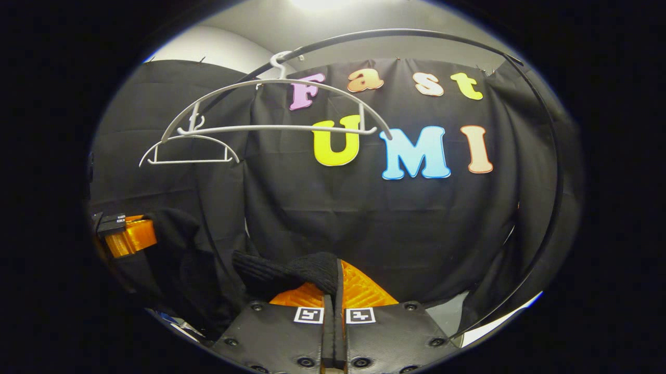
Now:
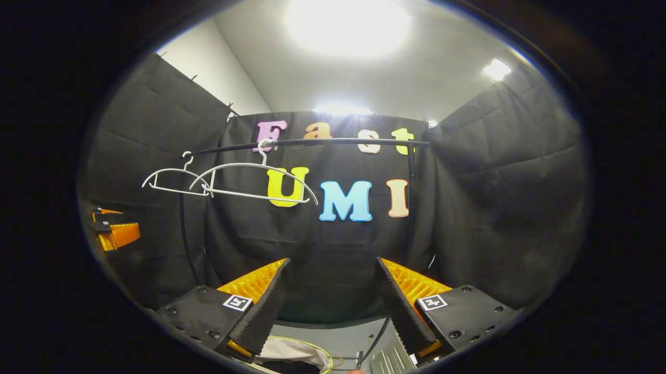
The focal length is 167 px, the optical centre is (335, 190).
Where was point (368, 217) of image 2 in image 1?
[446, 172]
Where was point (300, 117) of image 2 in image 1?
[338, 68]
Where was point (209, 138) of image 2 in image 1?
[239, 107]
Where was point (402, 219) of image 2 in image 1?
[485, 177]
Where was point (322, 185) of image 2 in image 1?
[382, 134]
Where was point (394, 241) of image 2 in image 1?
[475, 206]
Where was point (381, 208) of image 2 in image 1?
[460, 161]
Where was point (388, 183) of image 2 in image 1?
[463, 129]
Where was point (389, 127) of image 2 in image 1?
[445, 71]
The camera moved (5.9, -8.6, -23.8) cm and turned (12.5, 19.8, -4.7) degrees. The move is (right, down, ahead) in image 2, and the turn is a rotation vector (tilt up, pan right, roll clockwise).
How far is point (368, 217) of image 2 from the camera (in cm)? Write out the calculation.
Match in image 1: (446, 172)
Lens distortion: too large to triangulate
Depth ≈ 106.2 cm
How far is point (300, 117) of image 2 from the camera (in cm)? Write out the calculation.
Match in image 1: (338, 68)
Lens distortion: too large to triangulate
Depth ≈ 128.2 cm
